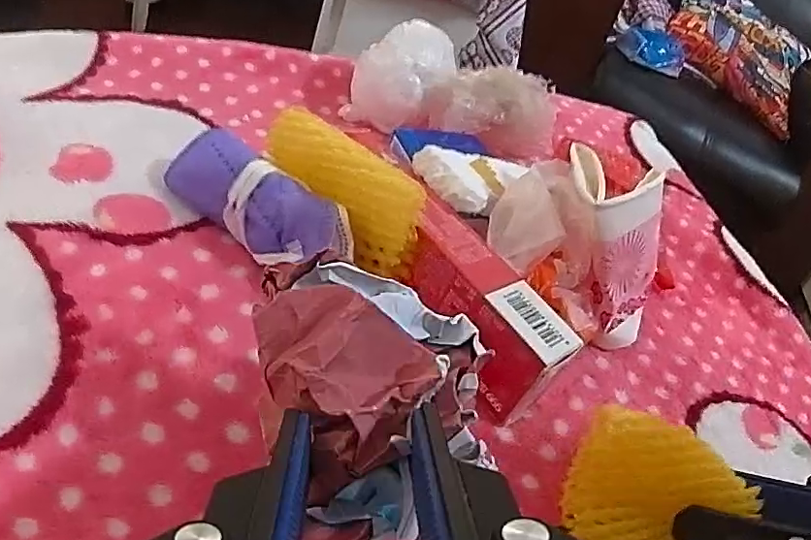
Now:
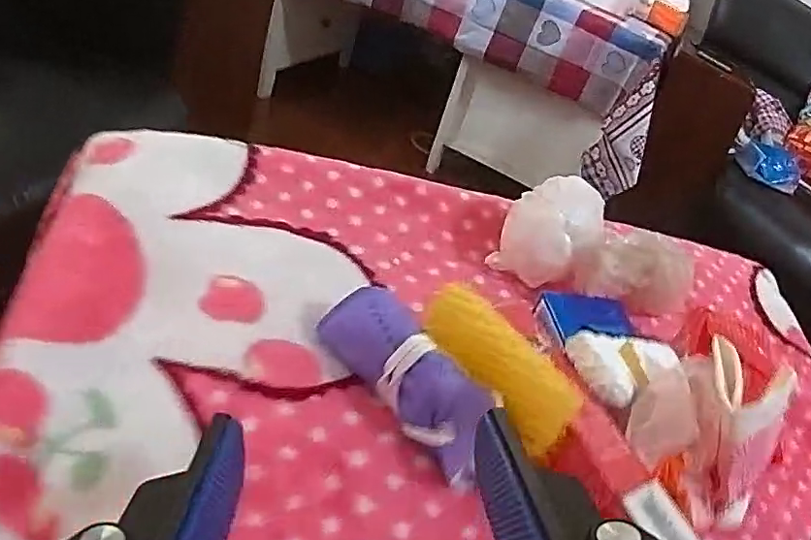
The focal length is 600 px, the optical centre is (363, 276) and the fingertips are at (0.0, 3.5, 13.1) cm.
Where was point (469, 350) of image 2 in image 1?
[308, 167]
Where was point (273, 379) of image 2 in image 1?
[121, 228]
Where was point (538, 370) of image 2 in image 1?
[378, 173]
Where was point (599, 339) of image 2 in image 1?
[447, 153]
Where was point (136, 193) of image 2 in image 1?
out of view
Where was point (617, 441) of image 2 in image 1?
[476, 245]
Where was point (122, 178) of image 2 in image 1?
out of view
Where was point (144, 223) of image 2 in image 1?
out of view
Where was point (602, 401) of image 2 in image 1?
[457, 210]
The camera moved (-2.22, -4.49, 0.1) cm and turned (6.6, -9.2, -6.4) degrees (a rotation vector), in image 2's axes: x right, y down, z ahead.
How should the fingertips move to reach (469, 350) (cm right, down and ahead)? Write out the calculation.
Same point in image 1: (308, 167)
Lens distortion: small
With the camera's turn undone = (308, 167) rotated by (-6.6, 9.2, 6.4) degrees = (413, 237)
Shift in y = 237 - 350 = -113 px
Pixels from centre = 237 - 276 = -39 px
Depth = (focal length * move down - pixels from centre * move ahead) / shift = (600 * (-4.49) - (-39) * 0.1) / (-113) = (-2694 - (-3.9)) / (-113) = -2690.1 / (-113) = 23.8 cm
Right of the camera = (x - centre x) * depth / focal length = (469 - 363) * 23.8 / 600 = 4.2 cm
Down from the camera = (y - centre y) * depth / focal length = (350 - 276) * 23.8 / 600 = 2.9 cm
From the fingertips = (right, down, depth) - fingertips = (4.2, 2.9, 23.8) - (0.0, 3.5, 13.1) = (4.2, -0.6, 10.7) cm
Between the fingers? no
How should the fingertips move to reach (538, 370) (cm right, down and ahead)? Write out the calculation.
Same point in image 1: (378, 173)
Lens distortion: small
With the camera's turn undone = (378, 173) rotated by (-6.6, 9.2, 6.4) degrees = (482, 250)
Shift in y = 250 - 370 = -120 px
Pixels from centre = 250 - 276 = -26 px
Depth = (focal length * move down - pixels from centre * move ahead) / shift = (600 * (-4.49) - (-26) * 0.1) / (-120) = (-2694 - (-2.6)) / (-120) = -2691.4 / (-120) = 22.4 cm
Right of the camera: about 6.8 cm
Down from the camera: about 3.6 cm
From the fingertips = (right, down, depth) - fingertips = (6.8, 3.6, 22.4) - (0.0, 3.5, 13.1) = (6.8, 0.1, 9.3) cm
Between the fingers? no
